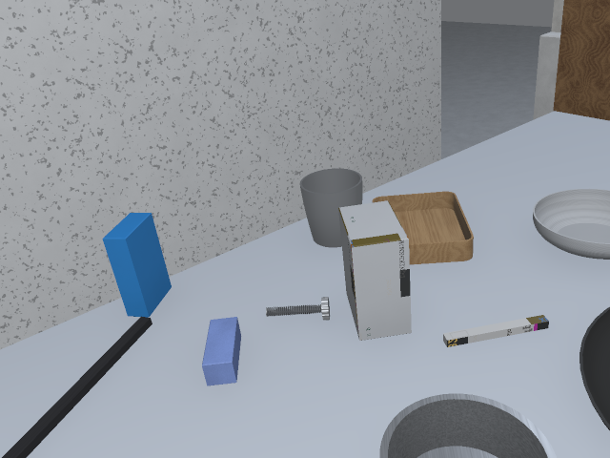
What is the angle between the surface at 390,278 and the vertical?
about 0 deg
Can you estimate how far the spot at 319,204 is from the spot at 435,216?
about 14cm
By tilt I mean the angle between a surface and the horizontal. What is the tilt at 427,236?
about 0 deg
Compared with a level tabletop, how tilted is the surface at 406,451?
about 84 deg
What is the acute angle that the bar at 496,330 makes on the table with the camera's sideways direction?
about 8 deg
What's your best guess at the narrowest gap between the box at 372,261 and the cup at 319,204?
about 8cm
